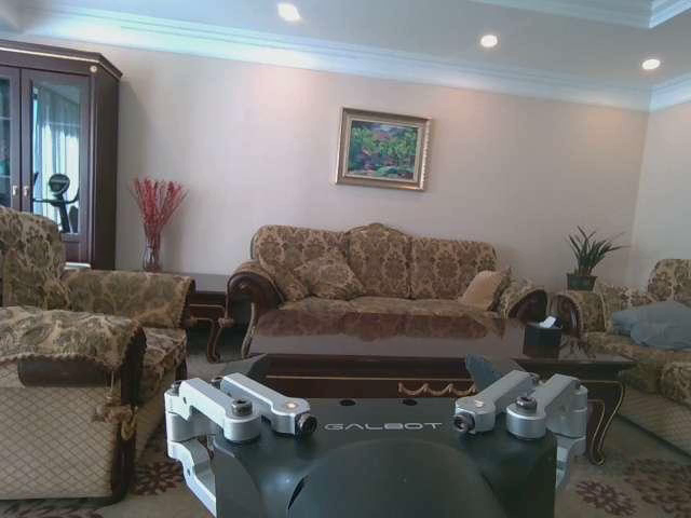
**Question:** Is the black tissue box near x=541, y=336 at less than 10 ft from the camera?
A. Yes
B. No
**Answer:** A. Yes

**Question:** Assess if the point at x=642, y=247 is at a larger distance from the camera than the point at x=34, y=493.
A. Yes
B. No
**Answer:** A. Yes

**Question:** i need the depth for the table near x=432, y=372
A. 5.7 ft
B. 1.7 ft
C. 3.1 ft
D. 0.9 ft
**Answer:** A. 5.7 ft

**Question:** Guess how far the point at x=405, y=42 is from the lens.
A. 28.3 ft
B. 17.8 ft
C. 45.1 ft
D. 11.2 ft
**Answer:** D. 11.2 ft

